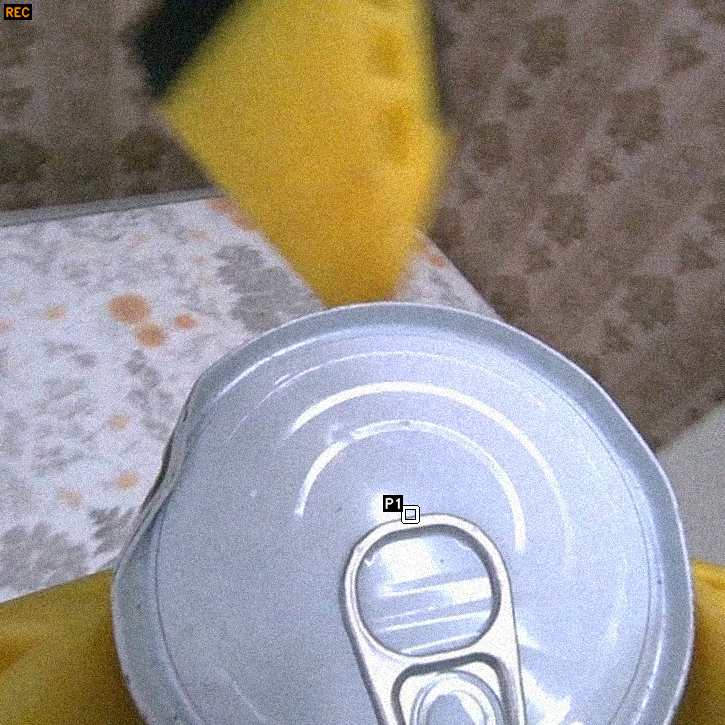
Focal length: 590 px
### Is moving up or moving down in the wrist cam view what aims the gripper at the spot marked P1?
up

